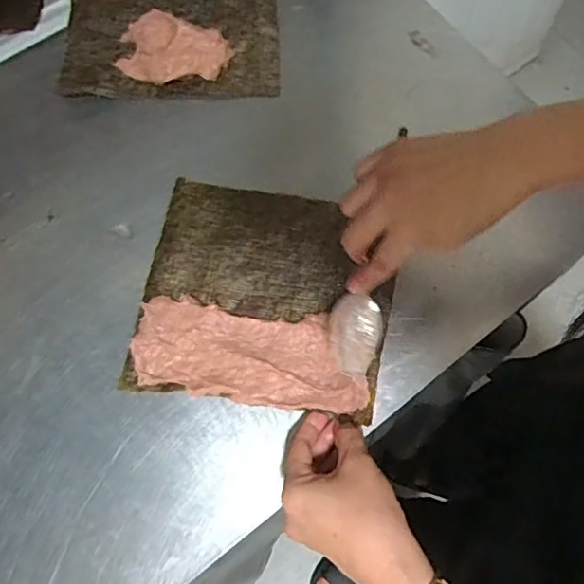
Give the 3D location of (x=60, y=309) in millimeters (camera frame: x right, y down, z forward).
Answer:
(-185, 14, 473)

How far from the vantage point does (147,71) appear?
0.534m

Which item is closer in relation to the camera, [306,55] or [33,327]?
[33,327]

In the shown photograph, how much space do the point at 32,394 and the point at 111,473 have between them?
88 millimetres

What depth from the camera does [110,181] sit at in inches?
20.00

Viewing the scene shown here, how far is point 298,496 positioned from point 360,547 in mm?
53

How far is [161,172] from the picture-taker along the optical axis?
1.667 feet

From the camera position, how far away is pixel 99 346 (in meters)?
0.461

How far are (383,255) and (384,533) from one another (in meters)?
0.166

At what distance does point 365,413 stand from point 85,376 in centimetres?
21.9

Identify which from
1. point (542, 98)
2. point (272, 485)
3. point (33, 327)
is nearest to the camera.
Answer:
point (272, 485)

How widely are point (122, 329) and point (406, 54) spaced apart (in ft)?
1.207

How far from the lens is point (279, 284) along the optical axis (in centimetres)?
46.7

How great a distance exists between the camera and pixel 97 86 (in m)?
0.534

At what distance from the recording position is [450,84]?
0.520 m

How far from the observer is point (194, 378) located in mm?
441

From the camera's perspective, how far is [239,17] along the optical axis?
55.3 cm

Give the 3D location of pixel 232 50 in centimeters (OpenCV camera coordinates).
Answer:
(-5.6, -23.2, 54.1)

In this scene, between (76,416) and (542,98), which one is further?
(542,98)

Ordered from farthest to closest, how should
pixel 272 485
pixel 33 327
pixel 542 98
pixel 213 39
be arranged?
pixel 542 98 → pixel 213 39 → pixel 33 327 → pixel 272 485

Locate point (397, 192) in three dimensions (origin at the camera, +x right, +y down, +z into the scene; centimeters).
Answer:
(6.4, -5.9, 32.8)

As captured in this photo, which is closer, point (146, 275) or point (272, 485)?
point (272, 485)

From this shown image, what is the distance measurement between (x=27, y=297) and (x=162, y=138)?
0.584 feet
